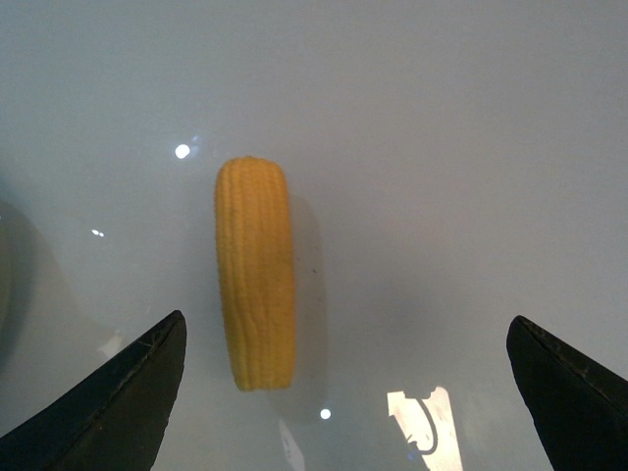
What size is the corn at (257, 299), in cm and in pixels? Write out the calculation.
Physical size ≈ 12.7 cm
Edge pixels: (249, 157), (262, 387)
Apparent size = √((262 - 249)² + (387 - 157)²) = 230 px
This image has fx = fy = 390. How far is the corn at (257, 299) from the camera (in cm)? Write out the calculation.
Distance from the camera = focal length × physical size / apparent size = 390 × 12.7 / 230 = 21.5 cm
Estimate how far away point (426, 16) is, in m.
0.303
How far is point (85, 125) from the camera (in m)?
0.295
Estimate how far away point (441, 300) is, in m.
0.257
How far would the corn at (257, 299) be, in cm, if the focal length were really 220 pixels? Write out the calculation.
Distance from the camera = focal length × physical size / apparent size = 220 × 12.7 / 230 = 12.1 cm
